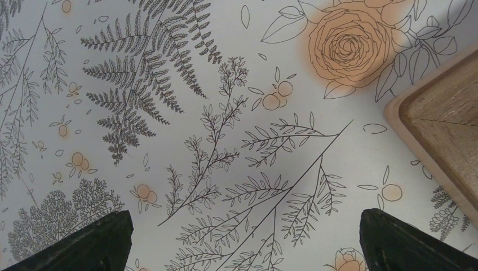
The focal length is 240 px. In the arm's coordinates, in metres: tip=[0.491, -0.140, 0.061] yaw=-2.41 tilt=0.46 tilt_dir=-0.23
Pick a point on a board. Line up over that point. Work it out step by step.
Board: at (432, 113)
Spot straight below the gripper: (267, 189)
Offset right in the picture ≈ 0.070 m
Offset up in the picture ≈ 0.042 m
Picture right, in the arm's axes = (cos(yaw), sin(yaw)) = (cos(-2.41), sin(-2.41)) = (-0.744, -0.668)
Picture up, in the arm's axes = (-sin(yaw), cos(yaw)) = (0.668, -0.744)
Move = offset right · picture right + offset up · picture up = 0.070 · (-0.744, -0.668) + 0.042 · (0.668, -0.744) = (-0.024, -0.078) m
New position = tip + move = (0.491, -0.140) + (-0.024, -0.078) = (0.467, -0.218) m
Length of the move = √((-0.024)² + (-0.078)²) = 0.082 m
Lined up before moving (within 0.02 m)? 0.082 ≥ 0.02, so no
